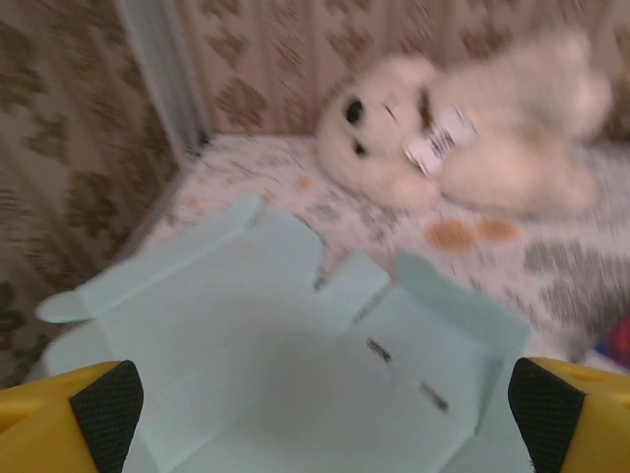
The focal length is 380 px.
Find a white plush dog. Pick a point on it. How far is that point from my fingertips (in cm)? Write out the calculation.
Where the fingertips would meet: pixel (325, 377), depth ≈ 9.4 cm
White plush dog: pixel (482, 133), depth ≈ 29.5 cm
Forward = object depth − fingertip depth = 29.5 − 9.4 = 20.1 cm
Right of the fingertips ≈ 12.5 cm
Down from the fingertips ≈ -11.4 cm
Total distance = √(forward² + right² + down²) = √(20.1² + 12.5² + (-11.4)²) = 26.3 cm
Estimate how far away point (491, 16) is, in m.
0.38
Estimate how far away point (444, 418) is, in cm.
22.0
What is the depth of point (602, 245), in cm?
31.1
